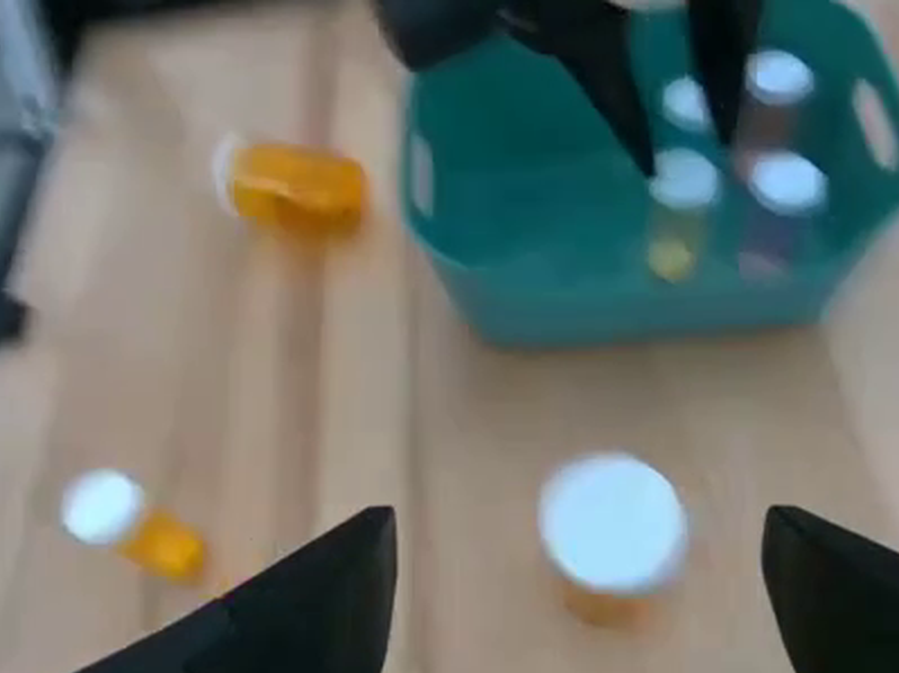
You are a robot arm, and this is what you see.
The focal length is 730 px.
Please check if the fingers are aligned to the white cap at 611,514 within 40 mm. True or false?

false

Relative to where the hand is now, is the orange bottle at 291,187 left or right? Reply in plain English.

Relative to my fingers, the orange bottle at 291,187 is on my left.

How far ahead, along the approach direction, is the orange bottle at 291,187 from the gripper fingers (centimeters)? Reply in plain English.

The approach depth from the fingertips to the orange bottle at 291,187 is about 29.5 cm.

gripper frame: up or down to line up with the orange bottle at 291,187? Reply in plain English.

In the tool frame, pointing straight at the orange bottle at 291,187 requires the gripper to move up.

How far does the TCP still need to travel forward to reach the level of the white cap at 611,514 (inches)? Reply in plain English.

The along-axis distance from the fingertips to the white cap at 611,514 works out to 4.3 in.

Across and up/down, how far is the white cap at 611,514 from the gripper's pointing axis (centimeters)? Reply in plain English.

The alignment correction needed for the white cap at 611,514 in the tool frame is 2.2 cm right and 5.7 cm down.

